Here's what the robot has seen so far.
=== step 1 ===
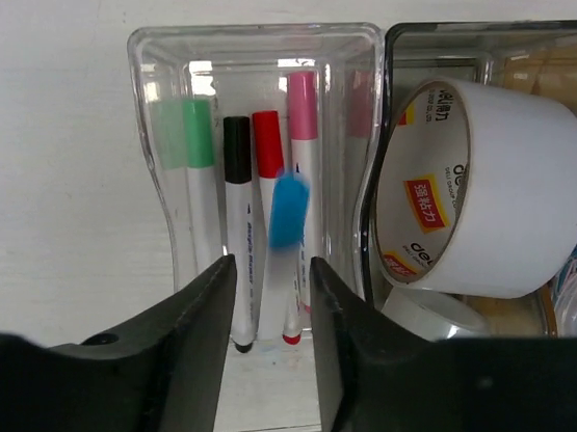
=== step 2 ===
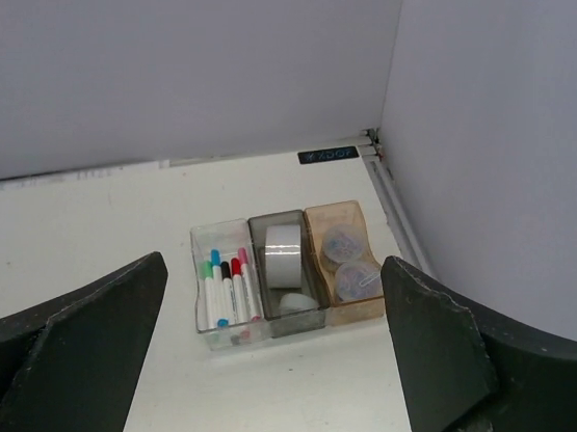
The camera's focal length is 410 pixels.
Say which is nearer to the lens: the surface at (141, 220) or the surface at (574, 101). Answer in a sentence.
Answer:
I'd say the surface at (574, 101).
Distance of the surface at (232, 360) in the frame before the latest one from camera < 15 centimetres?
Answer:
no
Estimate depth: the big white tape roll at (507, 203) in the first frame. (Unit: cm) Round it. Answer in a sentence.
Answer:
It's about 13 centimetres away.
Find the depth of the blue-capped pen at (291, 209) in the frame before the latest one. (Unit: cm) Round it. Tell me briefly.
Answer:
19 centimetres from the camera.
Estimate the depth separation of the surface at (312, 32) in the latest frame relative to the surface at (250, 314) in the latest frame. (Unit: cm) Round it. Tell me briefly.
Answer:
9 centimetres.
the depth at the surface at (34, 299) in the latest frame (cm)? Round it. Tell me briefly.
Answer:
Depth: 58 centimetres.
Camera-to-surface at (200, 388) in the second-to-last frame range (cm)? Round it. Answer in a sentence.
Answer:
I'd say 10 centimetres.
